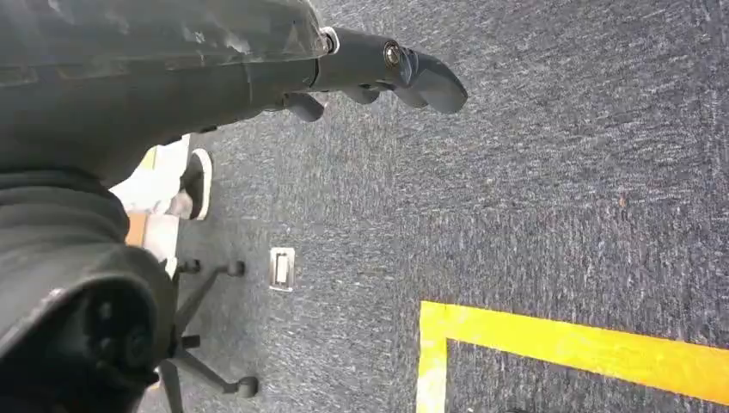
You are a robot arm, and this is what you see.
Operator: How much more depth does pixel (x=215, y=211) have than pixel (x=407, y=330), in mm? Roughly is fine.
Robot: 648
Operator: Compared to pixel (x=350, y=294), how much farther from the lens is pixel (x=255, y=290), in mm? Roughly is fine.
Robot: 289
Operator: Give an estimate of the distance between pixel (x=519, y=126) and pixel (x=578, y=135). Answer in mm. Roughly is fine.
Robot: 91
